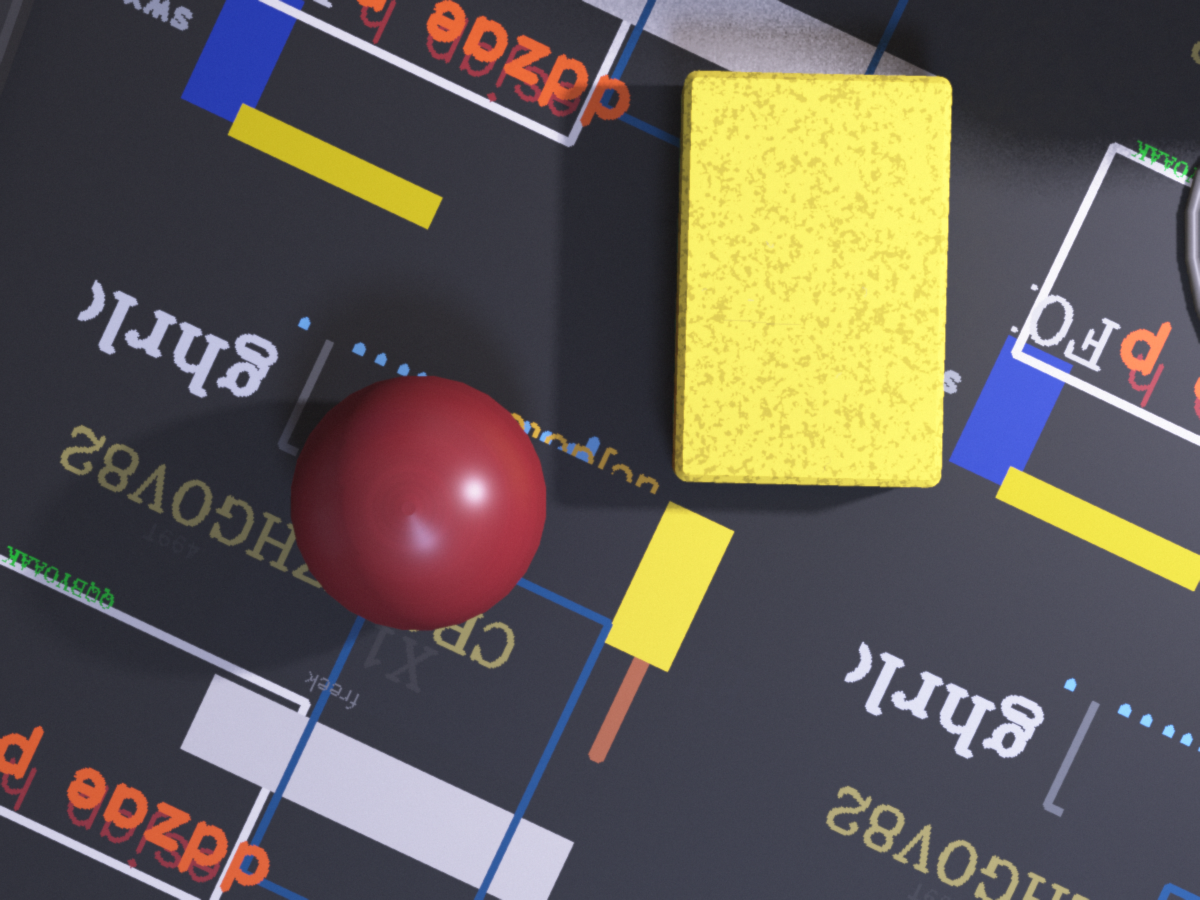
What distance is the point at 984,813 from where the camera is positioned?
629 mm

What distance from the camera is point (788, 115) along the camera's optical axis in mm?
595

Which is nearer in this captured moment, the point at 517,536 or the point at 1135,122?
the point at 517,536

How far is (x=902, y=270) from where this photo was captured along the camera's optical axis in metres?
0.595

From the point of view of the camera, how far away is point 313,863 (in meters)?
0.629

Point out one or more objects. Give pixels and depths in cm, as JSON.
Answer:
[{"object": "ball", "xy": [418, 502], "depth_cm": 56.0}]

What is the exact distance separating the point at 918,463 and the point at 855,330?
0.127 ft

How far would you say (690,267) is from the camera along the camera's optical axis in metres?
0.595

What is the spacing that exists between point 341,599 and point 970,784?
0.602 feet

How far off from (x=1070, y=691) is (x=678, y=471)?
5.08 inches

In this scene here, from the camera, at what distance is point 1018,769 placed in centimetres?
62.9

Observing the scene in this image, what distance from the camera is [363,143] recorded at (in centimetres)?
62.5

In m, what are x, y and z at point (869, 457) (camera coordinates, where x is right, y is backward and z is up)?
(0.071, -0.597, -0.002)

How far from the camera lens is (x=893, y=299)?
59.6 centimetres

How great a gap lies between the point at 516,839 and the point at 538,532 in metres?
0.097

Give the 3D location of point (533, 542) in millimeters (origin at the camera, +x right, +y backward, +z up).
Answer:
(-17, -584, -24)

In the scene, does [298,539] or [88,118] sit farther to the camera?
[88,118]
